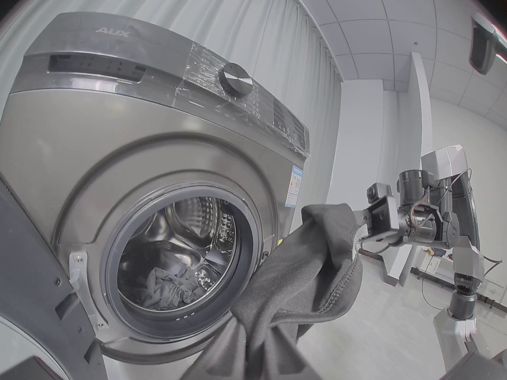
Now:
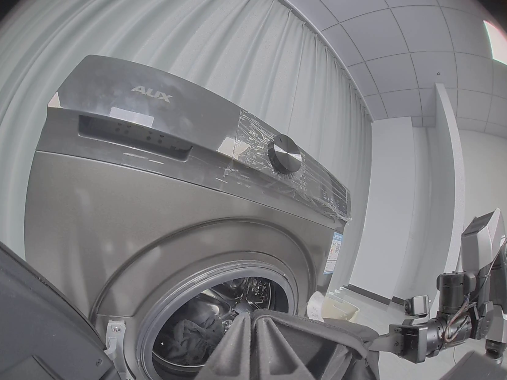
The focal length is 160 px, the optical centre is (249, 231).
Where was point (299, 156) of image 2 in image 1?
[249, 81]
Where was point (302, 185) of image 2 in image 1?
[255, 111]
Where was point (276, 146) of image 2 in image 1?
[227, 73]
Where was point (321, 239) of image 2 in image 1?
[280, 169]
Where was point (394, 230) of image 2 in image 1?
[360, 185]
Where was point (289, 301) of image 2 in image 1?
[252, 228]
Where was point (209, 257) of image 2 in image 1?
[164, 174]
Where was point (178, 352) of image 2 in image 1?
[152, 299]
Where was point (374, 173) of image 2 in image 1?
[341, 130]
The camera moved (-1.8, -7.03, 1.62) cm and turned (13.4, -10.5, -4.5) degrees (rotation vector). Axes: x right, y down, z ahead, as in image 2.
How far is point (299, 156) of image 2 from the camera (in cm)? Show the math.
Same point in image 1: (249, 81)
Lens distortion: too large to triangulate
Estimated depth ≈ 23.6 cm
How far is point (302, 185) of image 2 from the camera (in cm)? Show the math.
Same point in image 1: (255, 111)
Lens distortion: too large to triangulate
Estimated depth ≈ 26.2 cm
